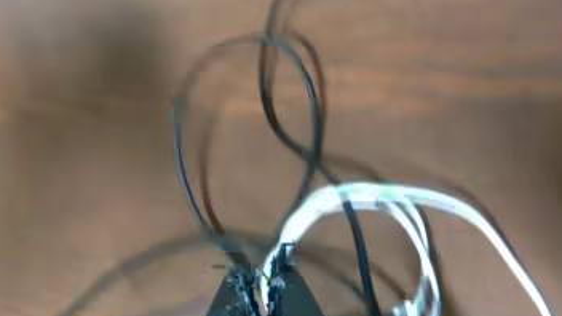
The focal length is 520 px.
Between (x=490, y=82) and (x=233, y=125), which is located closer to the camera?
(x=490, y=82)

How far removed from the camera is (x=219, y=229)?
349 millimetres

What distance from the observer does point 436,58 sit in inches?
13.32

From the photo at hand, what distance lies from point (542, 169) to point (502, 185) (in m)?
0.022

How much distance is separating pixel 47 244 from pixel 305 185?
0.696 feet

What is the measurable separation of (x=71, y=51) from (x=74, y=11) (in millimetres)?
49

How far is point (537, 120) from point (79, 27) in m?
0.396

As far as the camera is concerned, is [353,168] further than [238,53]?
No

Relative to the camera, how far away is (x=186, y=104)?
0.398 meters

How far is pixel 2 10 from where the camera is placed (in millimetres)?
537

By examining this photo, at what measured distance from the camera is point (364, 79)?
0.351m

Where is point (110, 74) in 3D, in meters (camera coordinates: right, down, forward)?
(-0.148, -0.073, 0.440)

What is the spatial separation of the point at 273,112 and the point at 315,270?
11.4cm

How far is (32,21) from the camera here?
1.669 ft

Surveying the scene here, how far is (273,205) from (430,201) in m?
0.097

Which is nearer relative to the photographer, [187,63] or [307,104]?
[307,104]

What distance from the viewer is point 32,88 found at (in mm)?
471

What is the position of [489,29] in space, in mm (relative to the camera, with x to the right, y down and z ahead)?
(132, -82, 333)

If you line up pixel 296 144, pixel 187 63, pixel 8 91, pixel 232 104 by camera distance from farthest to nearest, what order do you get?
pixel 8 91
pixel 187 63
pixel 232 104
pixel 296 144

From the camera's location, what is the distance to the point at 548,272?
275 millimetres

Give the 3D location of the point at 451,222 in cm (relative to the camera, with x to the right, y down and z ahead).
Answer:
(9.5, 3.6, 30.1)

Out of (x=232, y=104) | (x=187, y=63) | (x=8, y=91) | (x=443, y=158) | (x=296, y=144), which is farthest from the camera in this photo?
(x=8, y=91)

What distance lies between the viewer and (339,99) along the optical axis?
35.2 cm
